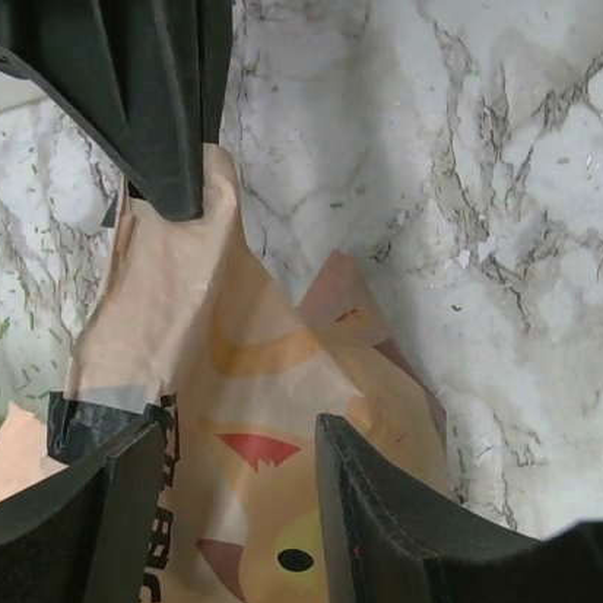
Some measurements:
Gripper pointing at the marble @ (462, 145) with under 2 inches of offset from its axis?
No
